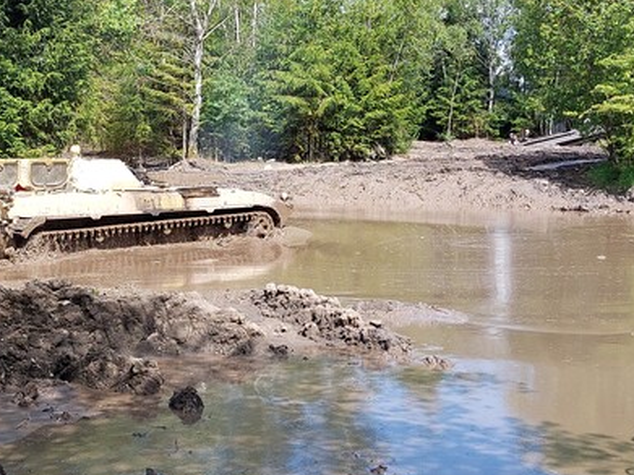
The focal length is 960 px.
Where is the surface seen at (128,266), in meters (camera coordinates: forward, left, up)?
(15.07, 2.98, -0.46)

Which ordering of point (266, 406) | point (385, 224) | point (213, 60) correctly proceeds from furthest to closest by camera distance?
point (213, 60) → point (385, 224) → point (266, 406)

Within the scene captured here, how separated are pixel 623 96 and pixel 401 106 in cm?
1300

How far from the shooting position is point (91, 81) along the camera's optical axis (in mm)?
25230

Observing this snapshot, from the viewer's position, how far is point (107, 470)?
6.09m

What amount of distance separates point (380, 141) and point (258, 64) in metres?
5.77

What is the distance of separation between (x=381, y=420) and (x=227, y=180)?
22371mm

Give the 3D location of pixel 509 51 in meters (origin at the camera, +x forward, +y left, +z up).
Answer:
(55.90, -10.82, 10.58)

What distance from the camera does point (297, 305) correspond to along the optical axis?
425 inches

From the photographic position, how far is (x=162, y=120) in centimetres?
3611

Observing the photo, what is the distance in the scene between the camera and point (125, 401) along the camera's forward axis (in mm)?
7662

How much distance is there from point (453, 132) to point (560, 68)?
63.7 feet

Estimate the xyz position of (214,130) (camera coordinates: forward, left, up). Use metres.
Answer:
(37.94, 4.06, 4.25)

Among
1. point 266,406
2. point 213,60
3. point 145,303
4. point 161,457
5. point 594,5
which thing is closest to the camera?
point 161,457

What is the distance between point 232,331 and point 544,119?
151 ft

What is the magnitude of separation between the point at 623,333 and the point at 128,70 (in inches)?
1005

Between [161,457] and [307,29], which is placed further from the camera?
[307,29]

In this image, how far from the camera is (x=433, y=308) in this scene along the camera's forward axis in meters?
11.9

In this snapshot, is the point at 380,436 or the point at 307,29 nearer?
the point at 380,436

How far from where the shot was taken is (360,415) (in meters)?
7.52

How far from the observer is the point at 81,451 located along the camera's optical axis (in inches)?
254

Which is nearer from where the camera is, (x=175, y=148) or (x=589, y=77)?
(x=589, y=77)

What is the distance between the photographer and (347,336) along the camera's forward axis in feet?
32.2
